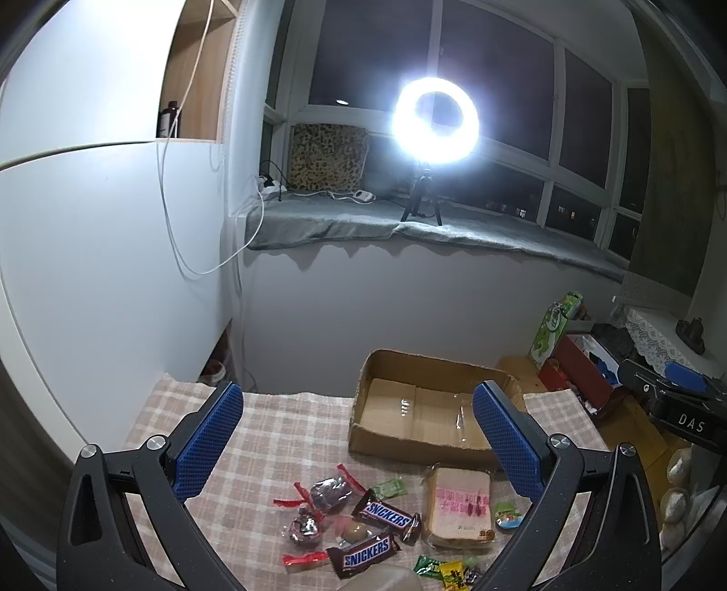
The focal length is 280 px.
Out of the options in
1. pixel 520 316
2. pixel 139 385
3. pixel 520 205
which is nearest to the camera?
pixel 139 385

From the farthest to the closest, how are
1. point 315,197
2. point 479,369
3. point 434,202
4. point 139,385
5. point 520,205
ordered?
1. point 520,205
2. point 315,197
3. point 434,202
4. point 479,369
5. point 139,385

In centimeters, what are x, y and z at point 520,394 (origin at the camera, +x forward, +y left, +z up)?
(37.6, -26.0, -14.7)

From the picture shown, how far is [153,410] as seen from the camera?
0.328 metres

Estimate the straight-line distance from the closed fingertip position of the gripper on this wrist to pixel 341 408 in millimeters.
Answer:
311

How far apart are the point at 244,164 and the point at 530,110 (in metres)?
1.641

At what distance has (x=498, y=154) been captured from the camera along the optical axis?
4.225 ft

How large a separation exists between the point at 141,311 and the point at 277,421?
27.6 cm

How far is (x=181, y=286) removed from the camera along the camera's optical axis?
48.4 cm

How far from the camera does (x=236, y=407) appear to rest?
0.098 metres

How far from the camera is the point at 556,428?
37.8cm

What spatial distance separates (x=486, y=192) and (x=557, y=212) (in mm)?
595

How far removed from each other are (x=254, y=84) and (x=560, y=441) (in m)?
0.966

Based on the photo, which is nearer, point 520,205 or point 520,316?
point 520,316

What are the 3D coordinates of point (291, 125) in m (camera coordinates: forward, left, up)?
(1.152, 0.332, 0.869)

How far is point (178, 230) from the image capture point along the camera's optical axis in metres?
0.442

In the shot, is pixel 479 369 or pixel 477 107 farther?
pixel 477 107

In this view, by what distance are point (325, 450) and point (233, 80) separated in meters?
0.828

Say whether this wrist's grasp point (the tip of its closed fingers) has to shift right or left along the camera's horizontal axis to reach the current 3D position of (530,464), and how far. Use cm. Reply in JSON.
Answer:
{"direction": "right", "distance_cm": 5.1}

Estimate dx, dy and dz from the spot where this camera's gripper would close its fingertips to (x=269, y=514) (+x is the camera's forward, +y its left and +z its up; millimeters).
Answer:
(113, 103, -211)

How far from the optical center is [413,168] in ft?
4.262

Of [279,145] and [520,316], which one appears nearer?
[520,316]

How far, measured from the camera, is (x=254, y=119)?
27.90 inches

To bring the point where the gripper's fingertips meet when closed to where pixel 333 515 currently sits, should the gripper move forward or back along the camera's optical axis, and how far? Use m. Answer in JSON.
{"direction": "forward", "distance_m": 0.126}

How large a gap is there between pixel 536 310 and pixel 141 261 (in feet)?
3.707

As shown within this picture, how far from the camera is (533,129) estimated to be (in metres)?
1.213

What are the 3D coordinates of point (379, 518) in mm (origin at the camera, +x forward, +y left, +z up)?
(246, -24, -242)
